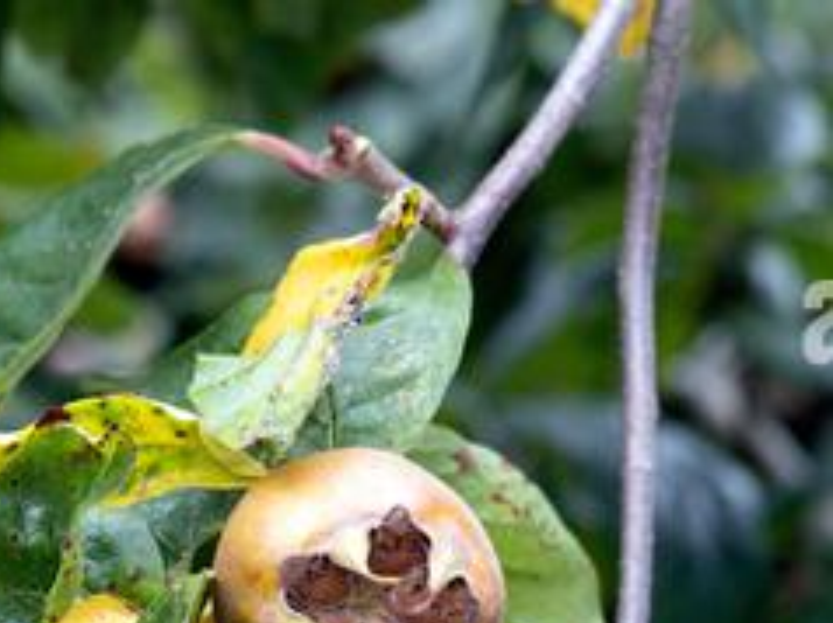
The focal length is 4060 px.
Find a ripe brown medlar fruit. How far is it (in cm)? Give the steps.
Location: (355, 586)
Endpoints: (218, 558), (498, 617)
Size in the image = sqrt((498 - 218)^2 + (617 - 558)^2) = 286 px
True size ≈ 4.2 cm
Depth = focal length * true size / size in the image = 4060 * 4.2 / 286 = 59.6 cm
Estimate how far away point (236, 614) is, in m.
0.591
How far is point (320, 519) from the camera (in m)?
0.587
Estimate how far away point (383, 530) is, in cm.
59.0
